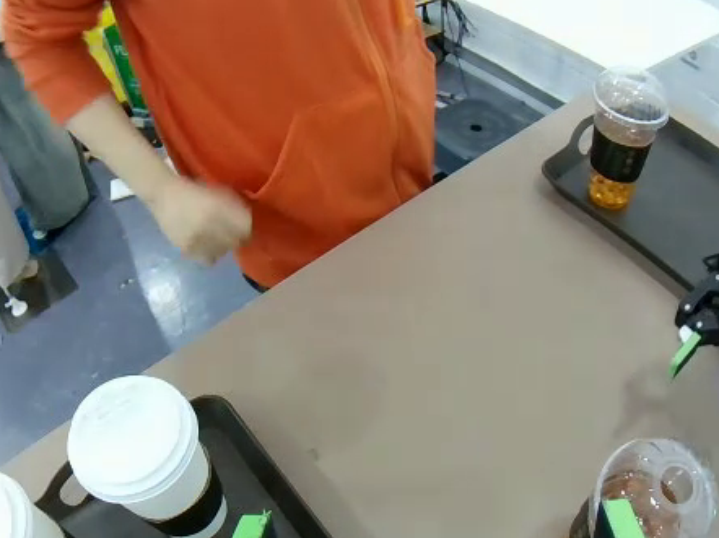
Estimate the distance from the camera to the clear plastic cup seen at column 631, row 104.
About 530 mm.
